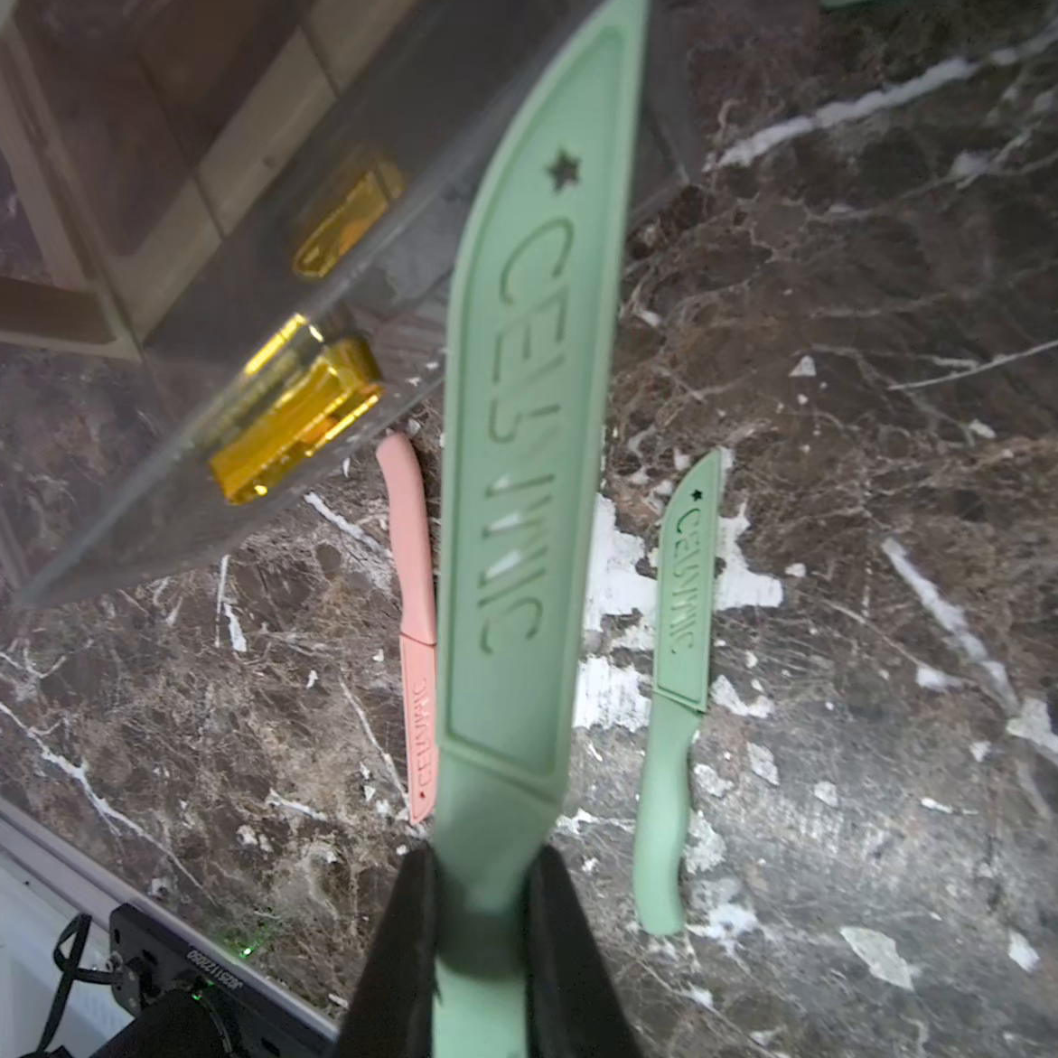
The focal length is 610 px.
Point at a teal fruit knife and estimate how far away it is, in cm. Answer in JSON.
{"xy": [541, 246], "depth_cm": 6.2}
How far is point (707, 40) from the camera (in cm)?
20.0
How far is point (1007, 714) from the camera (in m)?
0.18
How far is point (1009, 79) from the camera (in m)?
0.17
